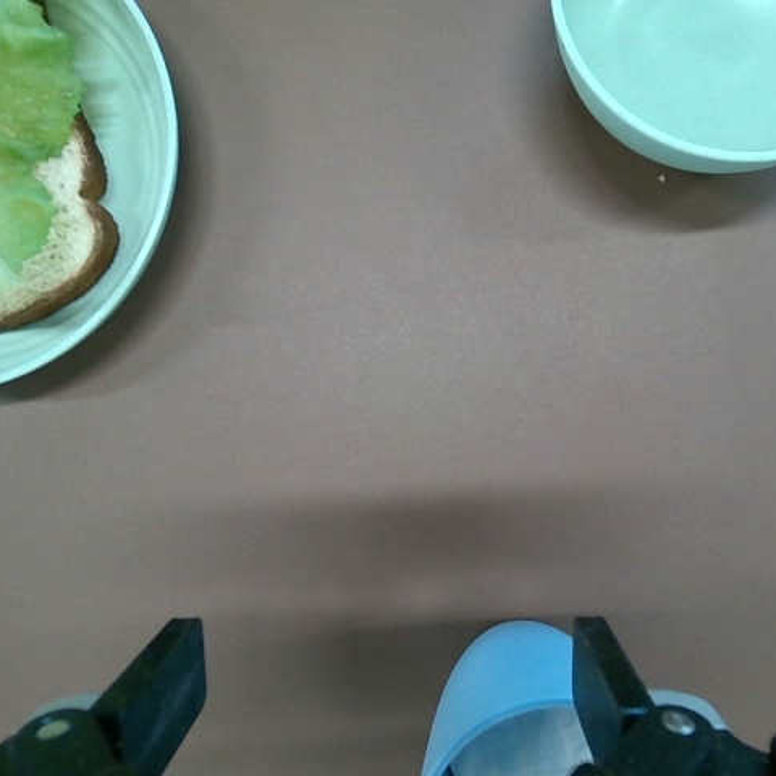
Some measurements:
To centre the mint-green bowl at pixel (705, 84) in a zoomed-in view, which direction should the image itself be dragged, right or left?
left
Poking the green plate at pixel (120, 63) so it moves away from the image's vertical centre line: left or right side?
right
